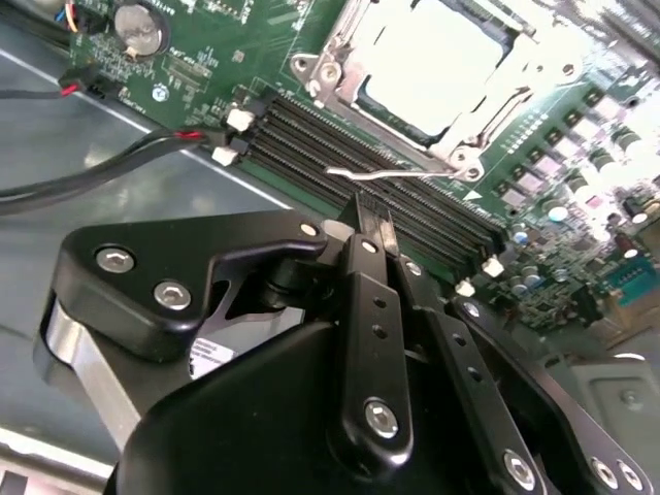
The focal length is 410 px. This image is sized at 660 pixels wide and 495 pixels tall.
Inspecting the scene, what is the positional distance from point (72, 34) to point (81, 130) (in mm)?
45

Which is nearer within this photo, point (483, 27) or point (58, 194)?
point (58, 194)

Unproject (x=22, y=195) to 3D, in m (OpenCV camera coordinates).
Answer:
(-0.099, -0.016, 0.130)

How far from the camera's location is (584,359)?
0.708ft

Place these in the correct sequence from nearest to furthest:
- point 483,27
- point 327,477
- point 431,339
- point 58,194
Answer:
point 327,477 < point 431,339 < point 58,194 < point 483,27

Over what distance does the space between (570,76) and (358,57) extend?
8.7 cm

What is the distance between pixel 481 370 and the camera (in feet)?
0.283

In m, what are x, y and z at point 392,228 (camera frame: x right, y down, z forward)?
(0.023, -0.006, 0.148)

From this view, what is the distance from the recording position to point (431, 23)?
15.2 cm

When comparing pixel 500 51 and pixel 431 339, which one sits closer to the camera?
pixel 431 339

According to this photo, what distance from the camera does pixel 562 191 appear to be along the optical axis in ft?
0.639

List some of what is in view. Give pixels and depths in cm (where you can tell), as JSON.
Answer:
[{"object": "green motherboard", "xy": [579, 217], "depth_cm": 20.3}, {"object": "thin wire locking lever", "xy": [361, 175]}, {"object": "cpu cover", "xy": [345, 72], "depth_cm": 16.8}]

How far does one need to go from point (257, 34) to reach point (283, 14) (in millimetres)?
14

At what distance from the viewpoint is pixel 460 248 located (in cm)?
22.0

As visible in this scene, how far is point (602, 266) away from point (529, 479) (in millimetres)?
196

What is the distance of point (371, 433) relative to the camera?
6.1cm

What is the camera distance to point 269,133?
19.4 centimetres

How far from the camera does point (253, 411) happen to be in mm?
63
